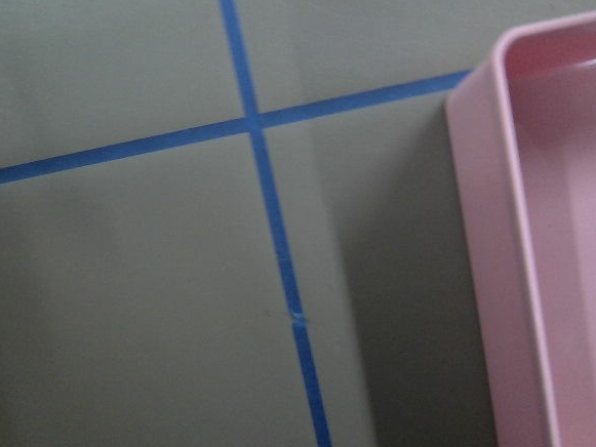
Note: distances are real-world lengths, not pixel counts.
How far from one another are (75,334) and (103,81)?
177 millimetres

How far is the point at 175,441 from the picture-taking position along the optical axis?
342 mm

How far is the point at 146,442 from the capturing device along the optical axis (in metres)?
0.34

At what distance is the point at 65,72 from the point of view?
1.045ft

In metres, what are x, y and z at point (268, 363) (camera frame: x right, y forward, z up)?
(-0.021, 0.337, -0.099)

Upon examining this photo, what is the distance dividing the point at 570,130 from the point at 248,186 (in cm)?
22.0

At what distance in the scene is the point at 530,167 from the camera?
1.061 ft

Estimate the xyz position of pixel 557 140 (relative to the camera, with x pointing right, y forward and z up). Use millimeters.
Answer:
(174, 322, 56)

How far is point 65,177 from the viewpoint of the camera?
32.5cm

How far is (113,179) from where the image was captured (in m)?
0.33

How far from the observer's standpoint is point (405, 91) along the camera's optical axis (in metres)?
0.32

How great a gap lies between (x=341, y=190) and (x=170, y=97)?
131 millimetres

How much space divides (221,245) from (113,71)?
13.8cm

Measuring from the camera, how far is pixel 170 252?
1.082ft

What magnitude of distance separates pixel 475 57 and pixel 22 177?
0.32 m

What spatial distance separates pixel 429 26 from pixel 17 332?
35.3 cm

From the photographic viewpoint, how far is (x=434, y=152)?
1.068 feet

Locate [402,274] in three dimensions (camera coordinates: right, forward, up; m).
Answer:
(0.073, 0.333, -0.035)
